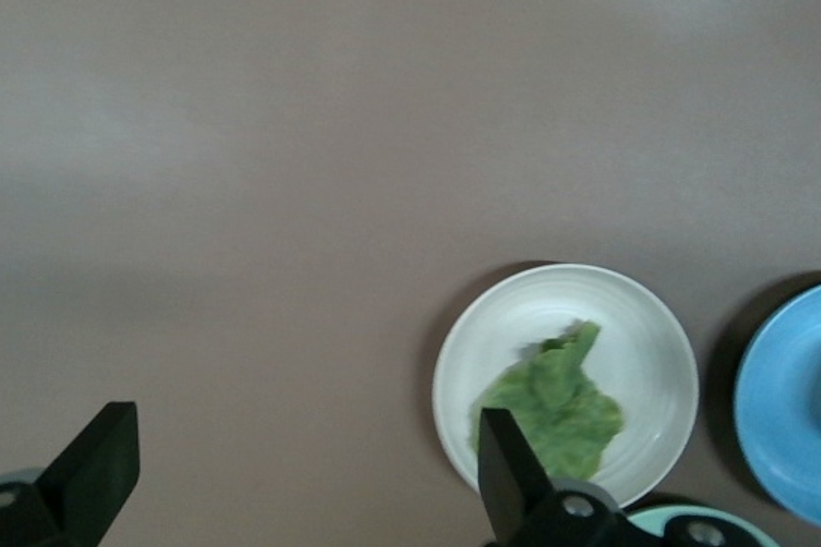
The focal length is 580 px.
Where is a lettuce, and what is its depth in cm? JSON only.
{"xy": [555, 396], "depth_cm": 42.7}
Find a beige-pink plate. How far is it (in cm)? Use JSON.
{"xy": [620, 315], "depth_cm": 44.3}
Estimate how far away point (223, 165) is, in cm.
45.2
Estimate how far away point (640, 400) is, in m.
0.448
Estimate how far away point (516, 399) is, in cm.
44.7
